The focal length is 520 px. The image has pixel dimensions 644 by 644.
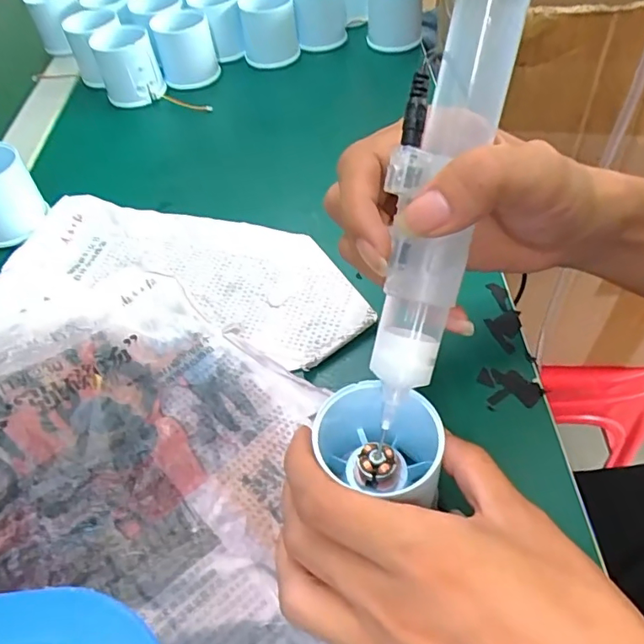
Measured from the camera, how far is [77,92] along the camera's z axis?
0.509 meters

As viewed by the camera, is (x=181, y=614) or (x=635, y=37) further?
(x=635, y=37)

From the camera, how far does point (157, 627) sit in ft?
0.669

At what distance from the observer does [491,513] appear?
0.191 m

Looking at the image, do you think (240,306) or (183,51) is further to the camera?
(183,51)

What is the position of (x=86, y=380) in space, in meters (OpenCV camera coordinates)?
(-0.131, 0.033, 0.290)

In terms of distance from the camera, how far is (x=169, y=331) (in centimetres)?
31.0

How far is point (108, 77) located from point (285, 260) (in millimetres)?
293

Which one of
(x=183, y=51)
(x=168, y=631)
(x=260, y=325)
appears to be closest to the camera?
(x=168, y=631)

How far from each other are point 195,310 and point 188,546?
0.143 metres

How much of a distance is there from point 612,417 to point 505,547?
1.795 ft

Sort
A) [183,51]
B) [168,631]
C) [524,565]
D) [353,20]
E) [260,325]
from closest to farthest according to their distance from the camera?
[524,565], [168,631], [260,325], [183,51], [353,20]

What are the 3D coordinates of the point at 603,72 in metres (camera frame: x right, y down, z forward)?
(0.185, -0.163, 0.340)

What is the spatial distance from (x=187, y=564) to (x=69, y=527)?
5.9 cm

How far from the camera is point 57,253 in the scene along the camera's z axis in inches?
14.25

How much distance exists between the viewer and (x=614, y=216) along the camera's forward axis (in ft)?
0.739

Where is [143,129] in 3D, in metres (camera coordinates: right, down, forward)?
(-0.169, -0.182, 0.491)

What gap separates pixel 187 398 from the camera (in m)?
0.281

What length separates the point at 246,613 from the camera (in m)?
0.209

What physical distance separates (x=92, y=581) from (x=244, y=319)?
155mm

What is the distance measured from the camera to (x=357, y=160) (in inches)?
7.59

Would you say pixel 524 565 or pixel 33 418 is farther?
pixel 33 418

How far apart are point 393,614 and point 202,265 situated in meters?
0.242
